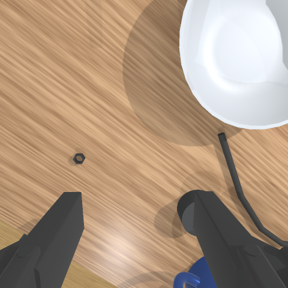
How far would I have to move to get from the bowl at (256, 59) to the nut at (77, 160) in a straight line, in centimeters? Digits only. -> 19
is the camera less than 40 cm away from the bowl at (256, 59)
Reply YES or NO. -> YES.
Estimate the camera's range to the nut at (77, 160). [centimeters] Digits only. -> 20
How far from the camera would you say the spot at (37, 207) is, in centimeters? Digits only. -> 21
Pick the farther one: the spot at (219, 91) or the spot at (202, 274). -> spot at (202, 274)
